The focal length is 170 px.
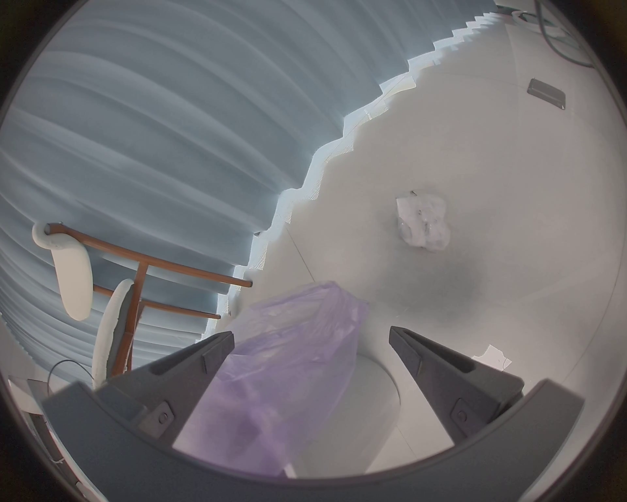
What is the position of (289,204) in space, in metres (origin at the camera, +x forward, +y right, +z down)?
(0.632, -0.092, -0.180)

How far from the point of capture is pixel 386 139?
38.8 centimetres

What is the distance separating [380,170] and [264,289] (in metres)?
0.507

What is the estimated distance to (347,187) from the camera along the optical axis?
44.3 centimetres

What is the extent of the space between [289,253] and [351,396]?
40.8 cm

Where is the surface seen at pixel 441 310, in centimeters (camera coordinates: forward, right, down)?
(21.6, 19.9, 9.3)

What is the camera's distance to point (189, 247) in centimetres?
48.7

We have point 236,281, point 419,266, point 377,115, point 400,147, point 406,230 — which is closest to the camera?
point 406,230

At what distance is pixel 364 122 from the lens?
47.4 centimetres

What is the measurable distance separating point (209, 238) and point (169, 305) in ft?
1.358

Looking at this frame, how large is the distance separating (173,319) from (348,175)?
1.011 meters

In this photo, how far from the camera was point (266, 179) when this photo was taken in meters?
0.544

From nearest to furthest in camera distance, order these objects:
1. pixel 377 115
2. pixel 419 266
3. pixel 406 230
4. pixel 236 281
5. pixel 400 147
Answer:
pixel 406 230 < pixel 419 266 < pixel 400 147 < pixel 377 115 < pixel 236 281

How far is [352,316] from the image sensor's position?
312mm

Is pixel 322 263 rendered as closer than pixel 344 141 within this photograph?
Yes

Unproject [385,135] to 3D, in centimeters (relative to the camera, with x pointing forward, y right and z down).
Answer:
(39.2, 20.2, -32.1)

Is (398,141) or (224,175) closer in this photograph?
(398,141)

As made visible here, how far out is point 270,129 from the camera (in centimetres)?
42.4

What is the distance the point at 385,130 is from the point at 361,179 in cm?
17.5

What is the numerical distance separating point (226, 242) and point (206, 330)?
1.998 feet

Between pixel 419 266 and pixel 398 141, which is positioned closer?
pixel 419 266

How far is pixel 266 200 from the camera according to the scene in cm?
57.3

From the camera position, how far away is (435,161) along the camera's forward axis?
28.1 cm
